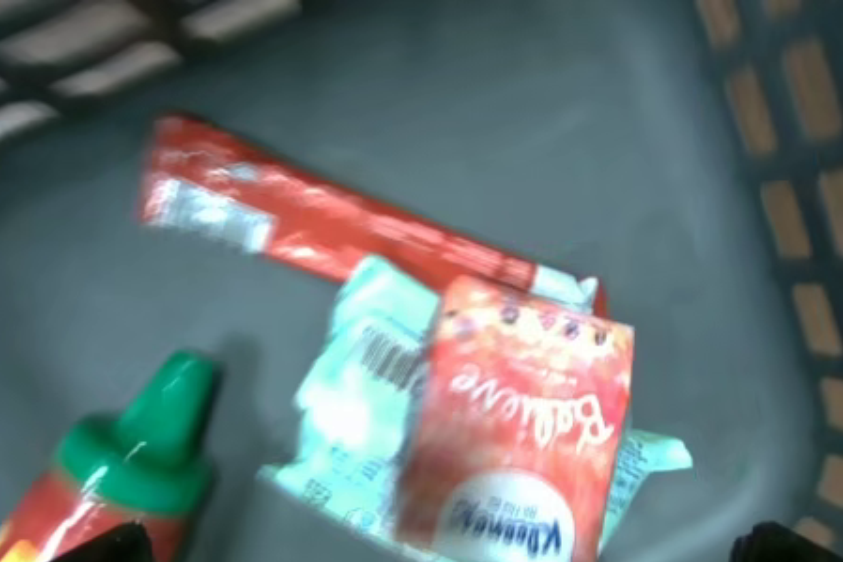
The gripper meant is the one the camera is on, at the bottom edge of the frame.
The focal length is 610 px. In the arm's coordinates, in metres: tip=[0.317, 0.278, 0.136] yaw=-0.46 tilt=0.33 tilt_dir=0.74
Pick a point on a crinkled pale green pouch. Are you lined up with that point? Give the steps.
Crinkled pale green pouch: pixel (363, 382)
Spot straight below the gripper: (420, 438)
Gap right in the image ≈ -0.016 m
Gap up in the image ≈ 0.007 m
Image right, in the arm's axes = (cos(yaw), sin(yaw)) = (cos(-0.46), sin(-0.46)) = (0.896, -0.444)
Image up, in the arm's axes = (-sin(yaw), cos(yaw)) = (0.444, 0.896)
Move = gap right × image right + gap up × image up = -0.016 × (0.896, -0.444) + 0.007 × (0.444, 0.896) = (-0.011, 0.013) m
Goal = tip + move = (0.317, 0.278) + (-0.011, 0.013) = (0.306, 0.291) m
Length of the move = √((-0.011)² + 0.013²) = 0.017 m
Lined up (within 0.02 m)? 0.017 < 0.02, so yes
